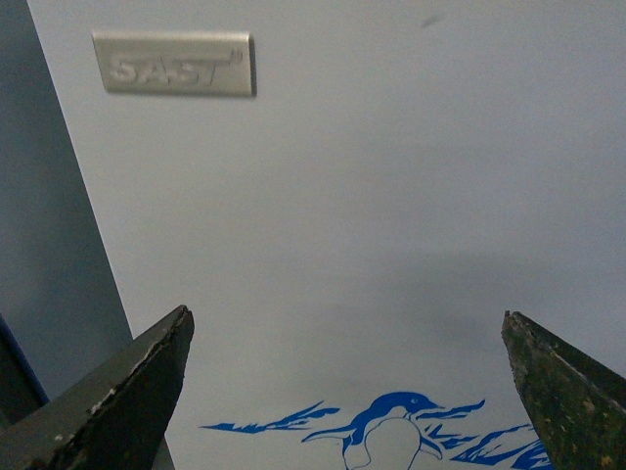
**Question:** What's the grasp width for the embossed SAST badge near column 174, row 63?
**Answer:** 2.8 centimetres.

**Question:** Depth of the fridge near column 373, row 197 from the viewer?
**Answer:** 21.0 centimetres.

